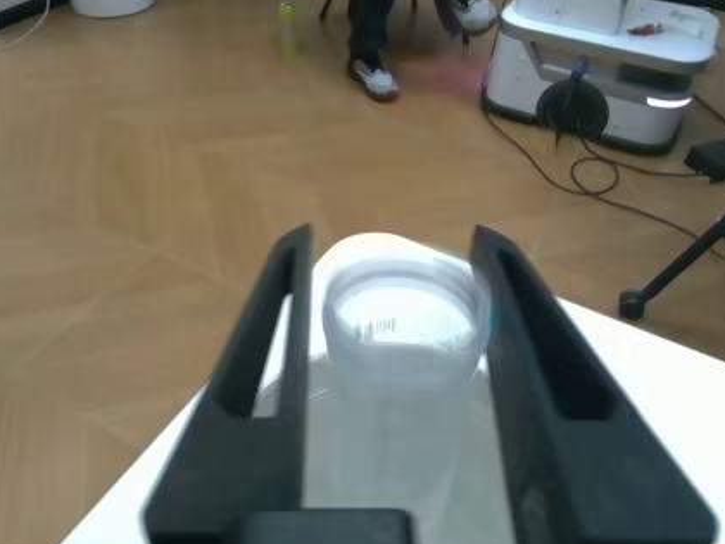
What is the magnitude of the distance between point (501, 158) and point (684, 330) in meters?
0.68

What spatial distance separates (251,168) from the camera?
1.54 meters

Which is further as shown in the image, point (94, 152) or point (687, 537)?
point (94, 152)

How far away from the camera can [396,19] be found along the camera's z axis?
2.30 metres

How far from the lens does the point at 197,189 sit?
57.77 inches

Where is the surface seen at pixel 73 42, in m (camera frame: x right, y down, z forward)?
(-1.120, -0.890, 2.099)

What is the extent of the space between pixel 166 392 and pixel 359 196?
708 millimetres

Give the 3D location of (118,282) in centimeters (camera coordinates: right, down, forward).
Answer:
(-54.3, 2.3, 121.8)

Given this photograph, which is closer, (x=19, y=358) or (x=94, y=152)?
(x=19, y=358)

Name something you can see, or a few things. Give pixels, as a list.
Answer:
- tube (399, 313)

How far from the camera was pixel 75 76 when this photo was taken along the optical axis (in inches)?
74.92

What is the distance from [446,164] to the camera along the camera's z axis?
5.153 ft

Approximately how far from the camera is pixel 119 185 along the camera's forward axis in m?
1.47

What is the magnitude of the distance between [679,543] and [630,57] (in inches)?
65.24

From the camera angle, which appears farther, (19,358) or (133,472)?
(19,358)

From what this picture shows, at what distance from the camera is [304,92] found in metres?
1.85

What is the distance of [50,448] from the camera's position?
935 mm

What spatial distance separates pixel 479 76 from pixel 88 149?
1299mm
